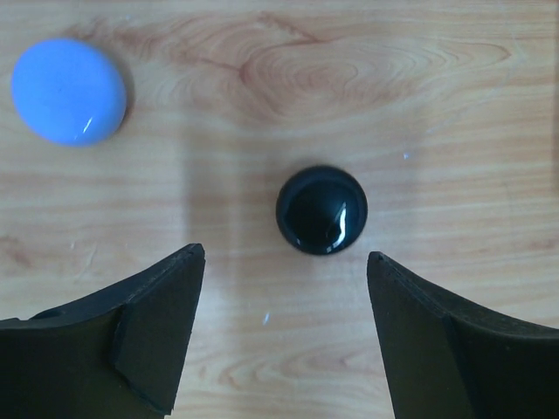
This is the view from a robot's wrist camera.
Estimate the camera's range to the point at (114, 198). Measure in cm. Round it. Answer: 19 cm
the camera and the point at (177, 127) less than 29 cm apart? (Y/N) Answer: Y
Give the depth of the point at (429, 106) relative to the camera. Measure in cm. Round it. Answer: 19 cm
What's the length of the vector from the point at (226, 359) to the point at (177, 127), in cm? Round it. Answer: 14 cm
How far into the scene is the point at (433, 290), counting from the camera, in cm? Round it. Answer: 10 cm
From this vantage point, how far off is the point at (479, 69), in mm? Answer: 190 mm
